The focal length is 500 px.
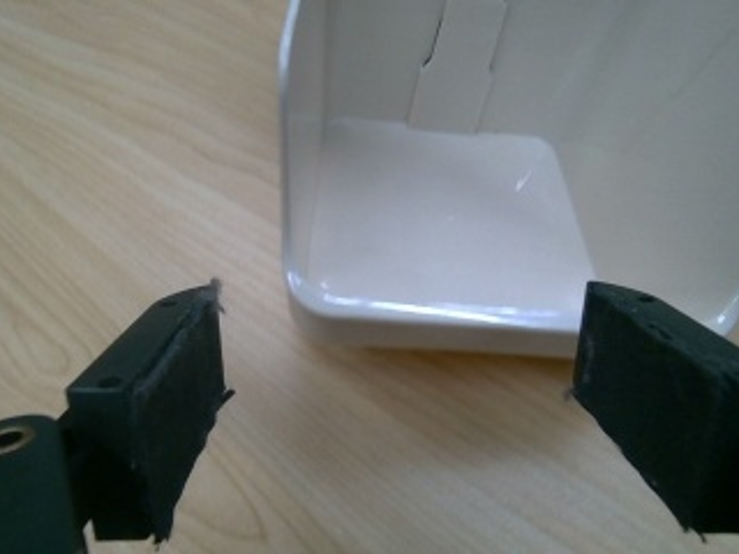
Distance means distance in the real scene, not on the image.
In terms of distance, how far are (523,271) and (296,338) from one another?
105mm

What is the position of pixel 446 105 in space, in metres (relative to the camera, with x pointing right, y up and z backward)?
(0.040, 0.089, -0.261)

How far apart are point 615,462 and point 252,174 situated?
0.196 meters

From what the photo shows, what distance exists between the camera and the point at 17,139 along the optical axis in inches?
9.45

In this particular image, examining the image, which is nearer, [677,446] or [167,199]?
[677,446]

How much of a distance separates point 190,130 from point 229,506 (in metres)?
0.187

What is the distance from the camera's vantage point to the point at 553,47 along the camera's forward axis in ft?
0.784

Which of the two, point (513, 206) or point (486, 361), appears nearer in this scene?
point (486, 361)

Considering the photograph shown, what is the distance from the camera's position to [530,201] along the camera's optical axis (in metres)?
0.252

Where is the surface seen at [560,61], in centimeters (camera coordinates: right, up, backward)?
(9.2, 10.4, -24.3)

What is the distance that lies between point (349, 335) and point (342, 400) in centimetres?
4.5

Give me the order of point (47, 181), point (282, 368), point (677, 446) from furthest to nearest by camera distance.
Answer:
1. point (47, 181)
2. point (282, 368)
3. point (677, 446)

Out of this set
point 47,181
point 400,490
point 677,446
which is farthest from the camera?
point 47,181

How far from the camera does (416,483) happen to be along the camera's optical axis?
166mm

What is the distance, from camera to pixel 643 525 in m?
0.167

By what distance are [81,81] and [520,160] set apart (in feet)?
0.801

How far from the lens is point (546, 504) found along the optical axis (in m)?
0.167

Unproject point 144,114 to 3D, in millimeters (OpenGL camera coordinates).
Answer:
(-119, 86, -262)

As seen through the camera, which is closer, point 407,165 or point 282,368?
point 282,368

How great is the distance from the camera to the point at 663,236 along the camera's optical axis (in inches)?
7.72

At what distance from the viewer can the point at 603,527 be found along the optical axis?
16.5cm

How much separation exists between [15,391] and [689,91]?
26.6 centimetres

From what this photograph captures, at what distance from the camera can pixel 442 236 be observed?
0.232 m
